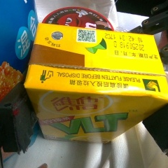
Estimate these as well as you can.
depth order the yellow drink carton @ column 94, row 82 vs point column 57, row 122 - farther - Point column 57, row 122.
camera range gap point column 136, row 129 over point column 154, row 47 - 3 inches.
measured depth of point column 80, row 138 - 5 inches.
point column 129, row 153 range from camera - 6 inches.
distance between the yellow drink carton @ column 94, row 82 and point column 129, row 153 - 5 inches.
